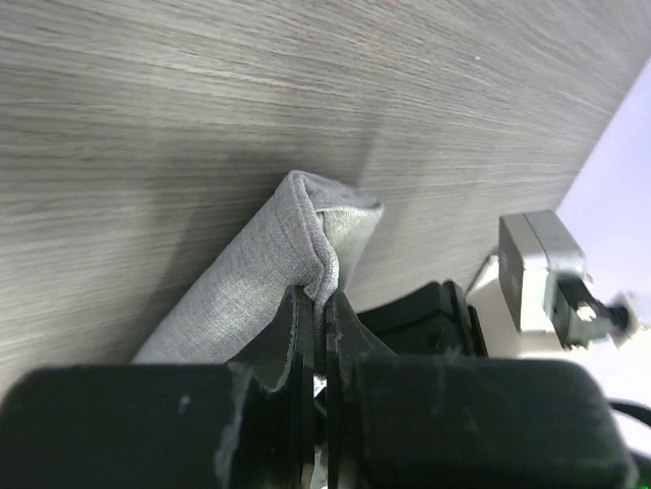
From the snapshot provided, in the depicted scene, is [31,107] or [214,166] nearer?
[31,107]

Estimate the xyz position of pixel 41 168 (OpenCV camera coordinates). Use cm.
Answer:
(-8.9, -2.4, 12.3)

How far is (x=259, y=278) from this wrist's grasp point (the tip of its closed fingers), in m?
0.027

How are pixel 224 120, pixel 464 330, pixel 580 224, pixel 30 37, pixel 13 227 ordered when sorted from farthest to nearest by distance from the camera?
1. pixel 580 224
2. pixel 464 330
3. pixel 224 120
4. pixel 13 227
5. pixel 30 37

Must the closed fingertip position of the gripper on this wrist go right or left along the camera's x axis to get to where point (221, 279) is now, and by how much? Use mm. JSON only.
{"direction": "left", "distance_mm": 41}

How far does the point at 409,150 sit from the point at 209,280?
5.92 inches

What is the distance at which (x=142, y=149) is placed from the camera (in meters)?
0.141

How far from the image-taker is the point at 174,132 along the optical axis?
14.5cm

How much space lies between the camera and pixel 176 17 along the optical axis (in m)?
0.126

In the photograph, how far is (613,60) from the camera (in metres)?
0.412

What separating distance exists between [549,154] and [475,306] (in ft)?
1.034

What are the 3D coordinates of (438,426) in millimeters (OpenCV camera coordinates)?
(9, 14, 31)

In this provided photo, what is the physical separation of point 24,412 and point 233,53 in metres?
0.140

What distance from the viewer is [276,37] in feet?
0.497

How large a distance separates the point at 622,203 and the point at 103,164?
67.4cm

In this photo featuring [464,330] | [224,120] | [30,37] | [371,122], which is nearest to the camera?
[30,37]

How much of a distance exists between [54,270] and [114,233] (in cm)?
2.4

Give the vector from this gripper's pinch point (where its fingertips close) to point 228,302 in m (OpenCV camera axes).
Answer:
(-0.037, 0.005, 0.016)

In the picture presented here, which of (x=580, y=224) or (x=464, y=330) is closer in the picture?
(x=464, y=330)

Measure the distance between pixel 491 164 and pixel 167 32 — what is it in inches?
11.58

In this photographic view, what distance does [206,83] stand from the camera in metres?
0.143

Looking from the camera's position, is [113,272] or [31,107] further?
[113,272]

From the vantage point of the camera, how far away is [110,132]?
130 mm

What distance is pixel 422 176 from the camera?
0.279 meters

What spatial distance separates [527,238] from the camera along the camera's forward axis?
0.166m

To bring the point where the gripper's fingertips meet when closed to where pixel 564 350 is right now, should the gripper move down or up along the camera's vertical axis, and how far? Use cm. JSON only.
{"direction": "down", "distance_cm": 2.4}

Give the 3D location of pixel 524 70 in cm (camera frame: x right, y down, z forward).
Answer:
(14.8, -13.2, 29.6)
